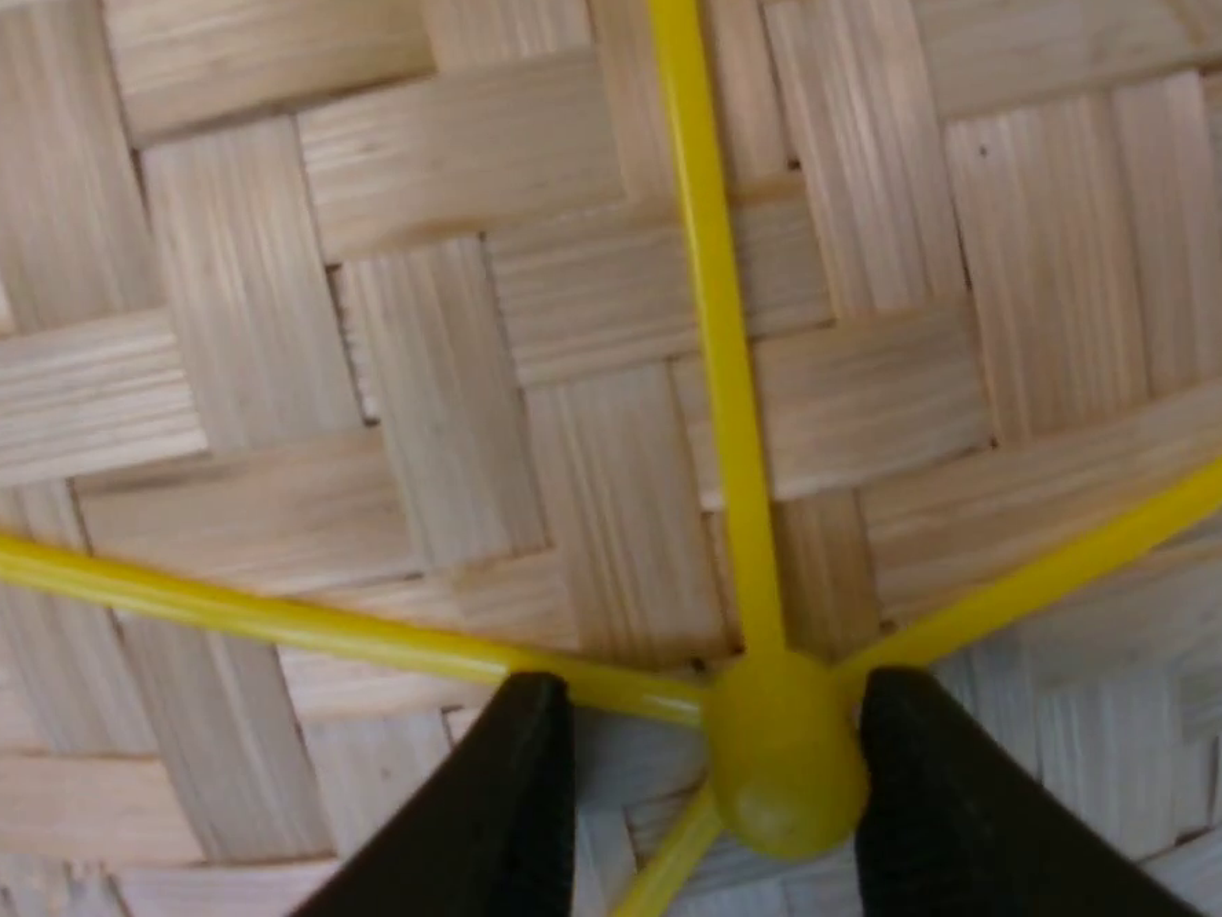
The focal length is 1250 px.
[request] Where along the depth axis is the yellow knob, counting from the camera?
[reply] 0.112 m
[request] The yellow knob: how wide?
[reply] 0.014 m
